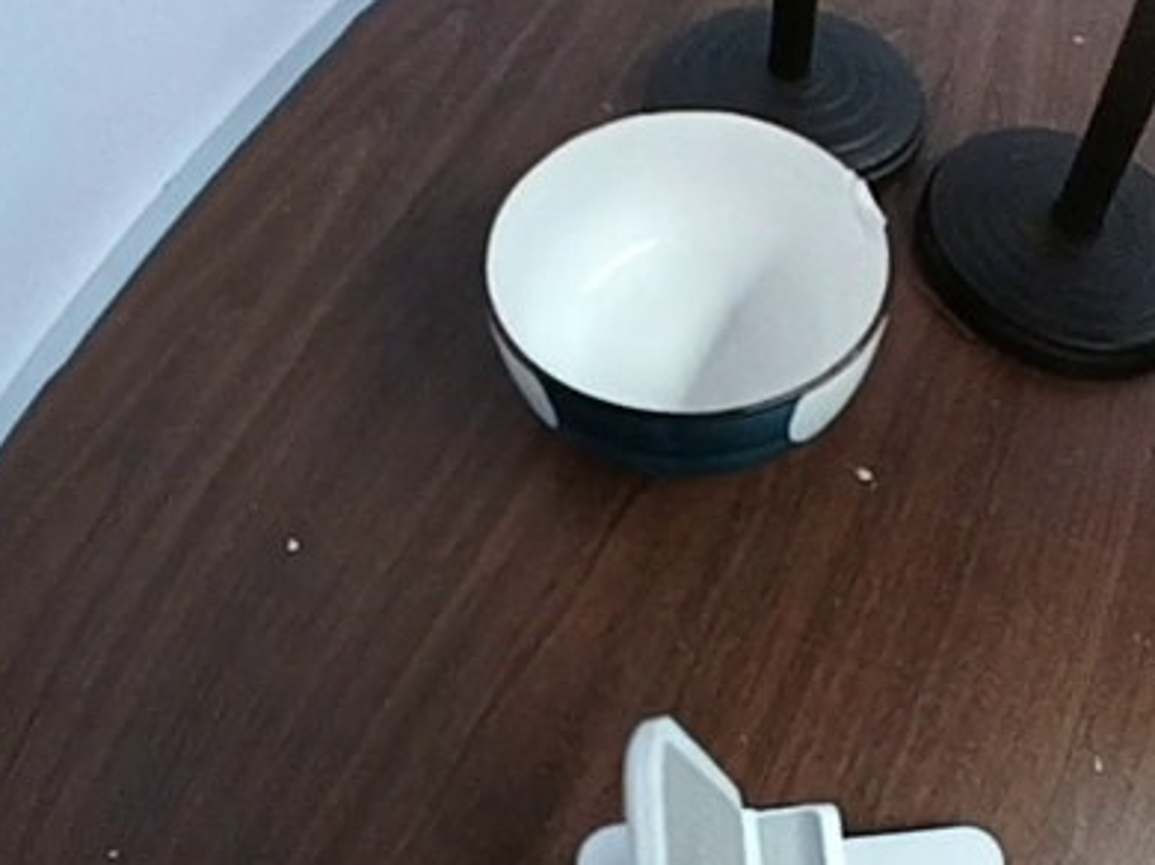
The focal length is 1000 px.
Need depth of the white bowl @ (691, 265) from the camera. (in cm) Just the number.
30.9
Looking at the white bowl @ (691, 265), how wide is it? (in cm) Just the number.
10.7
